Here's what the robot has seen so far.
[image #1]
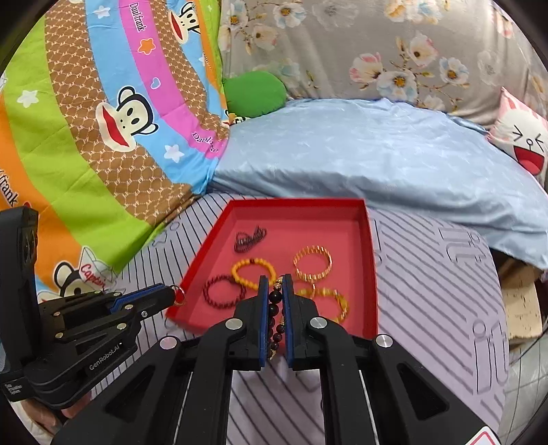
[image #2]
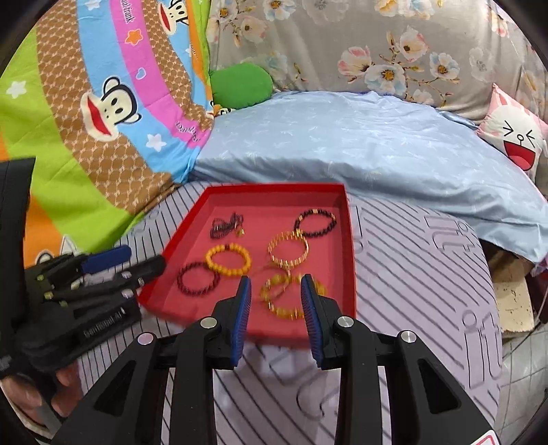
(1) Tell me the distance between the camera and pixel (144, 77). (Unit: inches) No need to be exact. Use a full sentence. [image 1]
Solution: Judging by eye, pixel (144, 77) is 17in from the camera.
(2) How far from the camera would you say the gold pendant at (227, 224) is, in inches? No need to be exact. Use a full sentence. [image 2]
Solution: Judging by eye, the gold pendant at (227, 224) is 13in from the camera.
